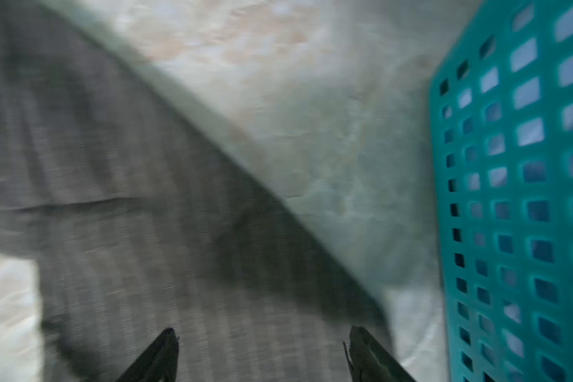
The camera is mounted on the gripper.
Calculate the end-effector-frame translation, excluding approach, that aligns the gripper with the teal basket at (x=512, y=80).
[a] left by 8 cm, up by 9 cm [b] left by 8 cm, down by 9 cm [c] right by 8 cm, up by 9 cm [d] right by 8 cm, down by 9 cm
[c]
Say the depth of the striped fabric at (x=64, y=171).
[a] 20 cm [b] 12 cm [c] 35 cm [d] 7 cm
[b]
Where is the striped fabric at (x=64, y=171) left-right relative to the gripper fingers, and how far?
[a] right by 9 cm [b] left by 9 cm
[b]
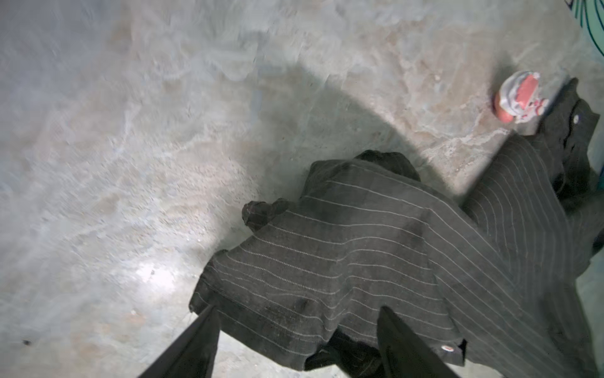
Say the depth of the striped fabric at (x=374, y=242).
[a] 31 cm [b] 9 cm [c] 17 cm
[c]
Where is the striped fabric at (x=374, y=242) left-right relative to the gripper fingers, and how far?
[a] left by 6 cm [b] right by 6 cm
[b]
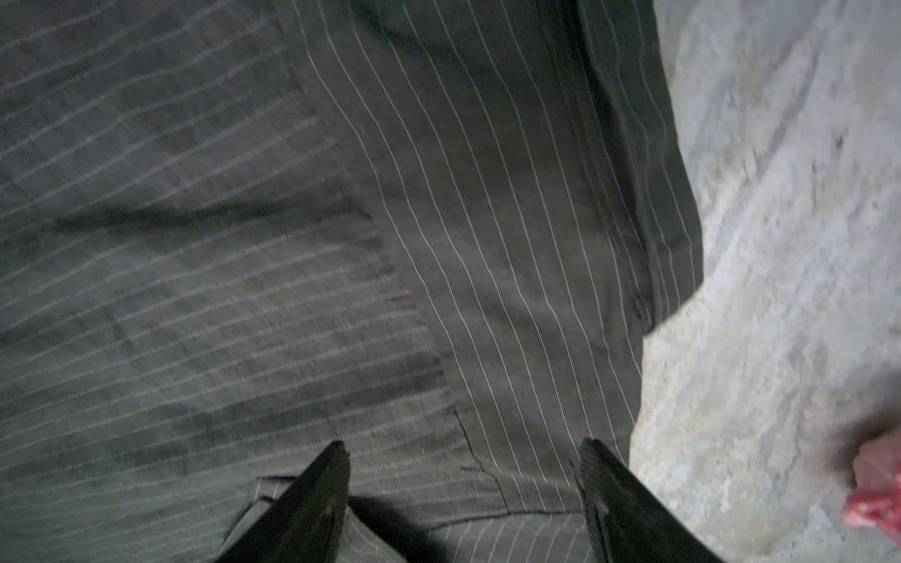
Say the depth of the striped fabric at (x=348, y=219).
[a] 65 cm [b] 26 cm [c] 41 cm [d] 16 cm
[d]
Where is the striped fabric at (x=348, y=219) left-right relative to the gripper fingers, and how far?
[a] right by 5 cm [b] left by 5 cm
[b]
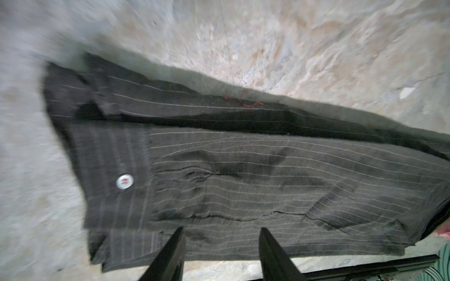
Say the depth of the striped fabric at (x=235, y=166).
[a] 18 cm [b] 37 cm [c] 75 cm [d] 9 cm
[a]
